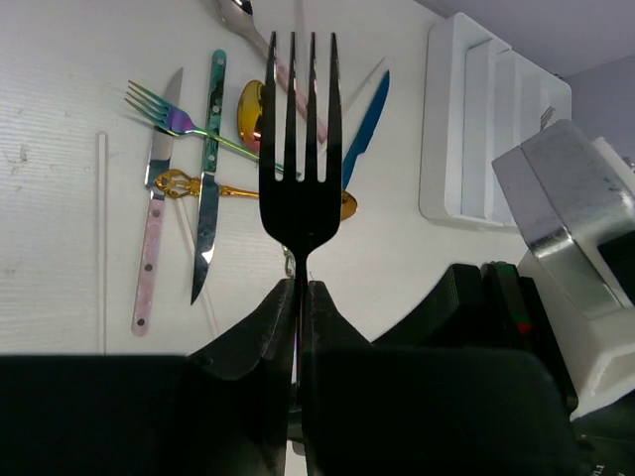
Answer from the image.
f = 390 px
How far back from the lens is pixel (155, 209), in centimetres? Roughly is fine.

33

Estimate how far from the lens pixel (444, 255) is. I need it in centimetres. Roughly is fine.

55

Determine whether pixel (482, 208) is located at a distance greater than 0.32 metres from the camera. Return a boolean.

true

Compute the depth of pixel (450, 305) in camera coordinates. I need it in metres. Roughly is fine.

0.14

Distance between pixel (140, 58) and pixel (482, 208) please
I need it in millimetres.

484

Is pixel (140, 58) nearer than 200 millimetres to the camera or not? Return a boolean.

false

